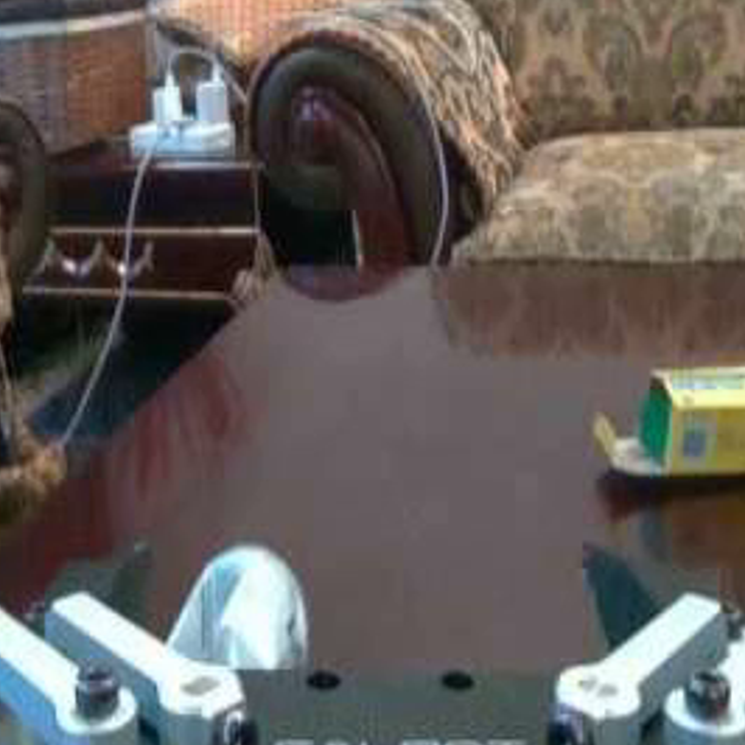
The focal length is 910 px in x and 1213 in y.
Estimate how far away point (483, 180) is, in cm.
140.4
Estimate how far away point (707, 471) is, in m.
0.530
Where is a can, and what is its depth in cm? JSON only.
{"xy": [245, 614], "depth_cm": 37.5}
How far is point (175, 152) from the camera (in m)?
1.645
